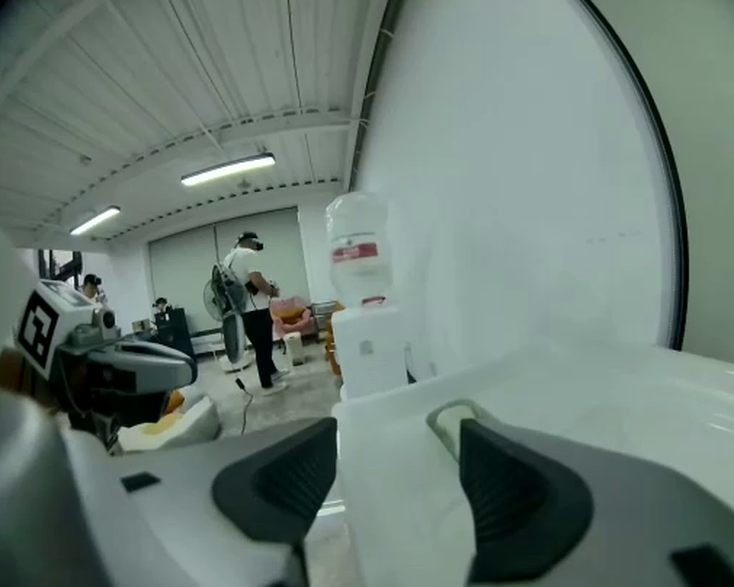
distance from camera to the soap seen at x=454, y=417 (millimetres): 241
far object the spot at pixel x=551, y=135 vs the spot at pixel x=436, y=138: spot at pixel x=436, y=138
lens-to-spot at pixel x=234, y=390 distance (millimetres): 2193
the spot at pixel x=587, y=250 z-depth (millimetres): 316
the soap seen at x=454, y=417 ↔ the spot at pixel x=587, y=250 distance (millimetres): 425
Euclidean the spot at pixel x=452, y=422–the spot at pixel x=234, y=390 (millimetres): 2703
